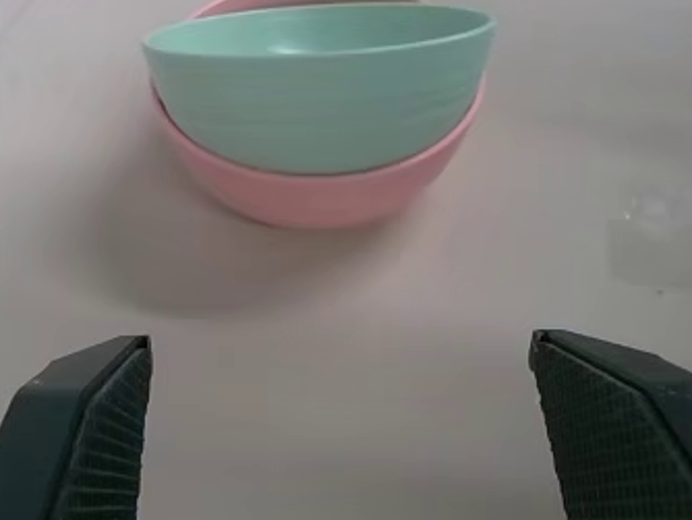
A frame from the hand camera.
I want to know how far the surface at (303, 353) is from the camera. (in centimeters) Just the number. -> 29.3
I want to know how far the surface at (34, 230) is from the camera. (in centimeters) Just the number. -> 32.9
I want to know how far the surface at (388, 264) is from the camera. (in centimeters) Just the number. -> 32.2
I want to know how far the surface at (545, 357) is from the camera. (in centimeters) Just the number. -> 10.3
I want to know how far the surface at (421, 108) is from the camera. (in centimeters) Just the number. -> 28.5
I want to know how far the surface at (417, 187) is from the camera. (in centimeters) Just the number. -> 31.4
